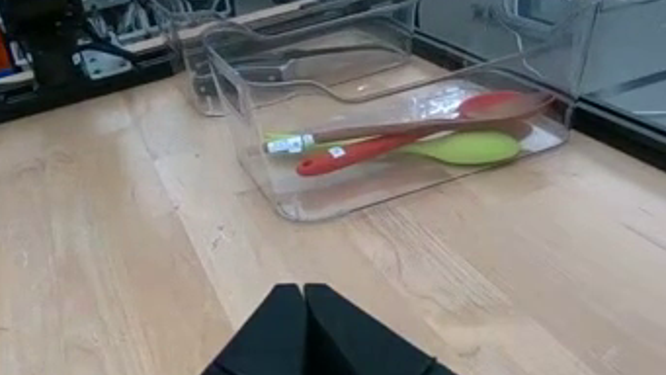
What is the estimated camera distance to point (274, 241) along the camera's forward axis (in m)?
0.42

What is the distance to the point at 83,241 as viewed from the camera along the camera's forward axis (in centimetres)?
43.9

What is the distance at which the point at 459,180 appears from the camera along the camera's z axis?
46.4cm

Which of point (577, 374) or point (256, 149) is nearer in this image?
point (577, 374)

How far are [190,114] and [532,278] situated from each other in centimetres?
38.0

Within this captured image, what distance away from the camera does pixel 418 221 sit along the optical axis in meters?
0.42

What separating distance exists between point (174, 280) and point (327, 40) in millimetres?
449

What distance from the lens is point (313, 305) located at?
9.5 centimetres

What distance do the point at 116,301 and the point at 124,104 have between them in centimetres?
34.6

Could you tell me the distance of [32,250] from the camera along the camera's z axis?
432mm

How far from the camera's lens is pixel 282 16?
81.2cm

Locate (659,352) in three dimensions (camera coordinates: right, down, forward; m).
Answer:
(0.148, 0.076, 0.313)

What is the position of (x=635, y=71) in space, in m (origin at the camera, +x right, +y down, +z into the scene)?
(1.184, -0.462, 2.724)

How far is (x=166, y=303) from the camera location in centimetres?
37.1

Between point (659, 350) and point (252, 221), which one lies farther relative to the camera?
point (252, 221)

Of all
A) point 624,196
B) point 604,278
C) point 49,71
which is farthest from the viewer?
point 49,71

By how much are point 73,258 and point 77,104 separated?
0.33 meters

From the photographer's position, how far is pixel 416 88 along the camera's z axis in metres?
0.59

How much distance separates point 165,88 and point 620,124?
1.476 feet

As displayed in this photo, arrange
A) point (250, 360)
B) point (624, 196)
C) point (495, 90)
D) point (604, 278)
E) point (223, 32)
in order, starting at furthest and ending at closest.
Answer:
1. point (223, 32)
2. point (495, 90)
3. point (624, 196)
4. point (604, 278)
5. point (250, 360)

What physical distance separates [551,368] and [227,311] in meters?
0.17

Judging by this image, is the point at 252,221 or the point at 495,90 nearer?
the point at 252,221

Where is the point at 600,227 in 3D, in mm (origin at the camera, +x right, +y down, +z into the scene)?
(156, 24, 401)
